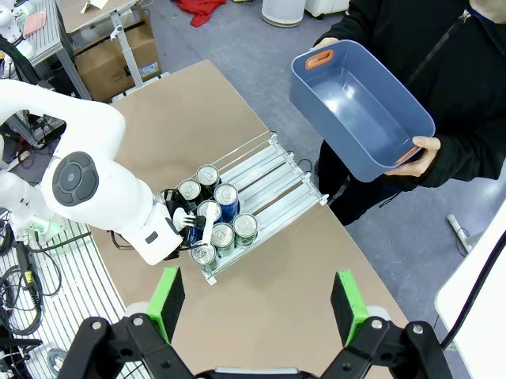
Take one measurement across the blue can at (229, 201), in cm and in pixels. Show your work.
True size ≈ 4.1 cm
Edge pixels: (220, 205), (238, 199)
Size in pixels = √((238 - 220)² + (205 - 199)²) = 19 px
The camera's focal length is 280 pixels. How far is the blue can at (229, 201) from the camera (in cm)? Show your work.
Distance = focal length × true size / size in pixels = 280 × 4.1 / 19 = 60.4 cm
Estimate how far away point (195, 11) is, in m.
2.309
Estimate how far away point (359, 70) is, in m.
0.573
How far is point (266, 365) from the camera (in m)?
0.602
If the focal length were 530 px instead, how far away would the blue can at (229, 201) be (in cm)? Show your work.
Distance = focal length × true size / size in pixels = 530 × 4.1 / 19 = 114.4 cm
